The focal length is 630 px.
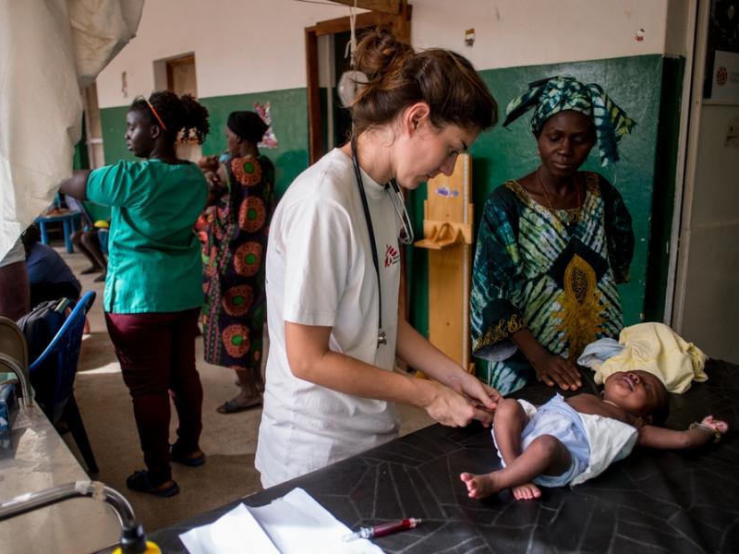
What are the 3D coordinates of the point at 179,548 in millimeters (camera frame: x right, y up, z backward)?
(-320, -458, -1061)

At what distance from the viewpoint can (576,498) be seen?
1254mm

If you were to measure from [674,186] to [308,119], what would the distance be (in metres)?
2.60

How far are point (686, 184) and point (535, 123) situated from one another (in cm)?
129

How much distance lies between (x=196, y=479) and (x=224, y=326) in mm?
895

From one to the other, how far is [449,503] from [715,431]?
28.8 inches

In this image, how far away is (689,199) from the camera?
299cm

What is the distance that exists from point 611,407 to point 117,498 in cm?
120

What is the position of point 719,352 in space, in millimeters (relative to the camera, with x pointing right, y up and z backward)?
(1868, -402, -3378)

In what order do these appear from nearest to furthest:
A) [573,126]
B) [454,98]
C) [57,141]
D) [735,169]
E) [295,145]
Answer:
[57,141] < [454,98] < [573,126] < [735,169] < [295,145]

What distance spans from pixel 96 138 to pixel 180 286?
284 inches

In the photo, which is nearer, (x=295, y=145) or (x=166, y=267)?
(x=166, y=267)

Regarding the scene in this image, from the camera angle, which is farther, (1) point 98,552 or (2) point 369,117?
(2) point 369,117

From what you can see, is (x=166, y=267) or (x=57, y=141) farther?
(x=166, y=267)

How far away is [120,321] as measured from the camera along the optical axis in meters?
2.54

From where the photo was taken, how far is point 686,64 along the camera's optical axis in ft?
9.36

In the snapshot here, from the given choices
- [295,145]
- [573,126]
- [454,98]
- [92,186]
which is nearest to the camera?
[454,98]

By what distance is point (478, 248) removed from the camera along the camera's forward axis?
6.72 ft

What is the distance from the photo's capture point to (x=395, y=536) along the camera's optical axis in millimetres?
1108

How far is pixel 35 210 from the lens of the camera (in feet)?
3.50

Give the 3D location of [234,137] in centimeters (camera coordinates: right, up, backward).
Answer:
(-78, 80, -361)

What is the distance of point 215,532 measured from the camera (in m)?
1.10

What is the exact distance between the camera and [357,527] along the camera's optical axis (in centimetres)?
113
